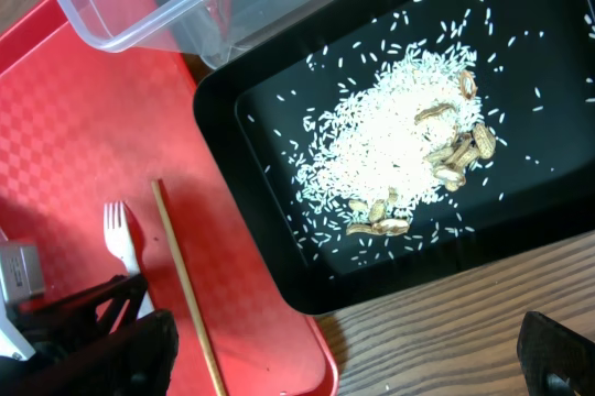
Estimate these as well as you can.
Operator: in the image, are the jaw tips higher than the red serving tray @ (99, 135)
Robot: No.
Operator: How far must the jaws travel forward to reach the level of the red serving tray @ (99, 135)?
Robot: The red serving tray @ (99, 135): 23.5 cm.
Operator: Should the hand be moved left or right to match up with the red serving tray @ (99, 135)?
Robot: That's left.
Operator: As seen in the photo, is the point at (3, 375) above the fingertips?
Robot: No.
